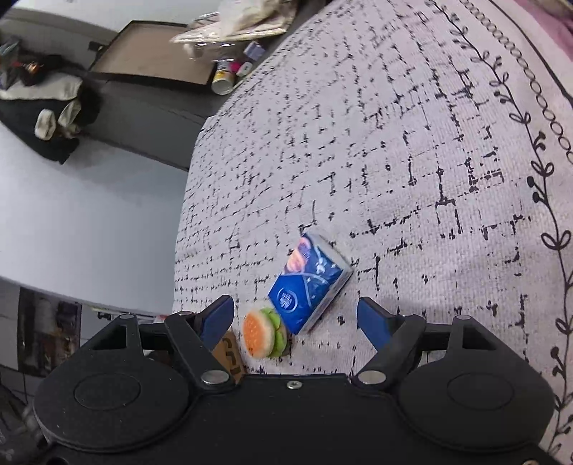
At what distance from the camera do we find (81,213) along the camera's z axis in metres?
1.092

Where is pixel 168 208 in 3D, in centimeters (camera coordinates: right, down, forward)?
(-75.5, -16.8, 148.1)

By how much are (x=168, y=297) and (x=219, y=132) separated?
1147mm

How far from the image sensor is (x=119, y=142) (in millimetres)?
1288

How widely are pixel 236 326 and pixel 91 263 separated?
1.241 m

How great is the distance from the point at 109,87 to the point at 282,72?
609 mm

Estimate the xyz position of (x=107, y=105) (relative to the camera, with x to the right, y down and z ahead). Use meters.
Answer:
(-0.946, -0.666, 0.991)

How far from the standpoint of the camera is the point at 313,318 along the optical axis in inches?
8.04

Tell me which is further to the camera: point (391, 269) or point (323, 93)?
point (323, 93)

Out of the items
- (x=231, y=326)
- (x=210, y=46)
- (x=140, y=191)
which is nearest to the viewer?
(x=231, y=326)

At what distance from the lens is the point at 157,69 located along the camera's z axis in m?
0.597

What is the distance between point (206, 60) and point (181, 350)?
2.810ft

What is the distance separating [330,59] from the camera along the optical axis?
0.917 ft

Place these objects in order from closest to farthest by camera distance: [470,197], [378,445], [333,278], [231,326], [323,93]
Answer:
[378,445] → [470,197] → [333,278] → [323,93] → [231,326]

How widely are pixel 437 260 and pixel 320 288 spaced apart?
8.7 cm

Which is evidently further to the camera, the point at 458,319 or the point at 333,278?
the point at 333,278

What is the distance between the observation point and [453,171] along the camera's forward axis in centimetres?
14.3

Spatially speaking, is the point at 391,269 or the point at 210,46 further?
the point at 210,46

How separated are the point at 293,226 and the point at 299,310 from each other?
90 millimetres

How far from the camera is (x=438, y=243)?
0.470 ft

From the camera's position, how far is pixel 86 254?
1.074 m

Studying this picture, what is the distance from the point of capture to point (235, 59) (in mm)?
632

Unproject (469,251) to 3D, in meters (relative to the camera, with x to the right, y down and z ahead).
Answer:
(0.098, 0.008, 0.127)
